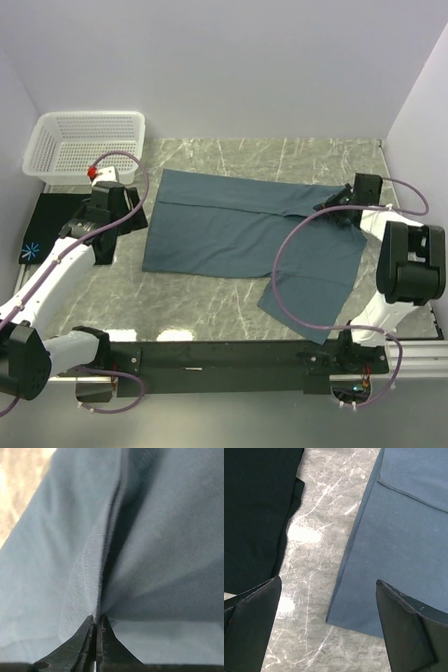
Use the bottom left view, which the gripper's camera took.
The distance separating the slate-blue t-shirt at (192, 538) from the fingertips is 3 inches.
